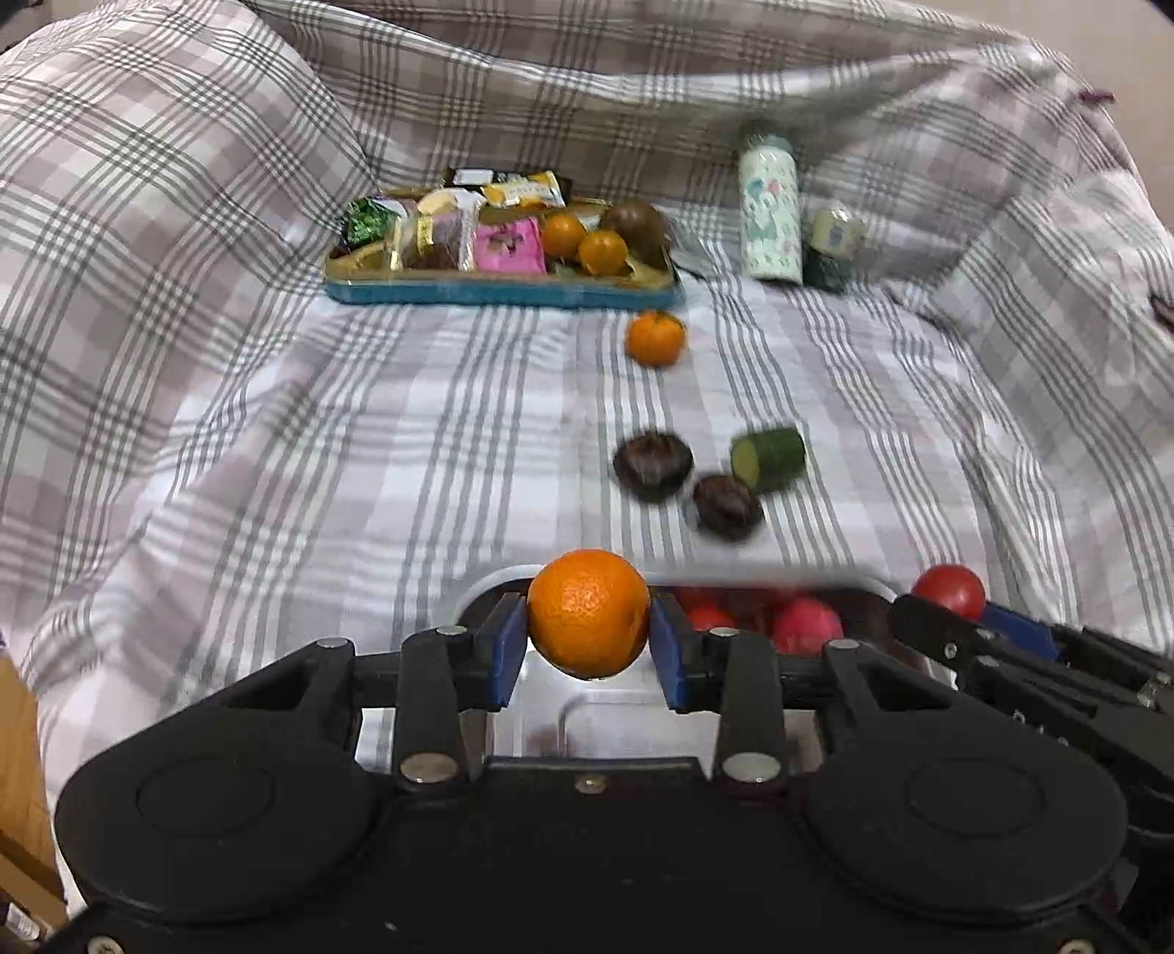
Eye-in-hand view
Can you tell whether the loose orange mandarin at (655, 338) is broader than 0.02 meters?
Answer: Yes.
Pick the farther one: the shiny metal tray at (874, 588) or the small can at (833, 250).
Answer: The small can.
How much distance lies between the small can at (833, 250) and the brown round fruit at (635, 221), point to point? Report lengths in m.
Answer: About 0.236 meters.
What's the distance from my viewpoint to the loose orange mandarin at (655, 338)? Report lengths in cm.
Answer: About 38.6 centimeters.
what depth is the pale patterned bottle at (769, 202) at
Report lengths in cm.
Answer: About 50.0 centimeters.
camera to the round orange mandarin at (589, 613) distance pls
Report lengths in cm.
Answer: About 14.2 centimeters.
